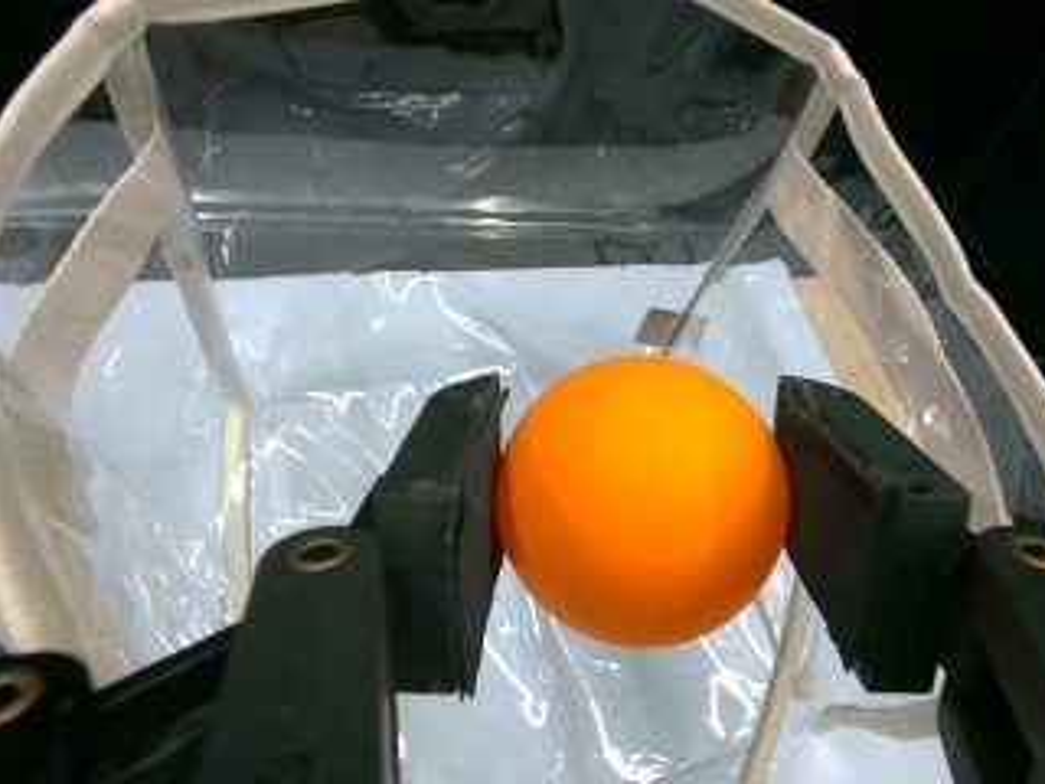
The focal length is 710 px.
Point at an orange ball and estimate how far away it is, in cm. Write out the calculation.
Pixel: (641, 491)
Opposite edges: (643, 357), (643, 645)
Apparent size = 645 − 357 = 288 px
Real size ≈ 3.6 cm
Distance from the camera = focal length × real size ÷ apparent size = 710 × 3.6 ÷ 288 = 8.9 cm
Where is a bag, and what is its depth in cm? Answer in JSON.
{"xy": [396, 197], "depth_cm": 30.1}
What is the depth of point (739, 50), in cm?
25.3
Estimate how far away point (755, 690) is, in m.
0.326
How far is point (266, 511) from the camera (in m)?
0.313
